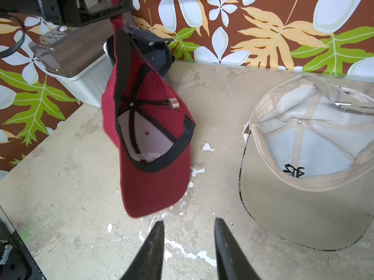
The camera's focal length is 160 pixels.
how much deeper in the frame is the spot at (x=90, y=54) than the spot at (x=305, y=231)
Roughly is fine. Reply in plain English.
The range offset of the spot at (x=90, y=54) beyond the spot at (x=305, y=231) is 282 millimeters.
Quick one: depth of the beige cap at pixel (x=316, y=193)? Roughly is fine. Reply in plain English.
Measured from the camera, the beige cap at pixel (x=316, y=193) is 241 millimeters away.
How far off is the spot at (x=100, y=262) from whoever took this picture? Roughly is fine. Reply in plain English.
The depth of the spot at (x=100, y=262) is 305 millimeters.
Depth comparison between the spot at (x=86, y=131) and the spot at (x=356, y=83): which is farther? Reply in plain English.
In this photo, of the spot at (x=86, y=131) and the spot at (x=356, y=83), the more distant one is the spot at (x=86, y=131).
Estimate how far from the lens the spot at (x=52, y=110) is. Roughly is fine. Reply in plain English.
The camera sees the spot at (x=52, y=110) at a depth of 613 millimeters.
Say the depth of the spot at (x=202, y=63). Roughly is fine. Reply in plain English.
From the viewpoint of this photo, the spot at (x=202, y=63) is 671 millimeters away.
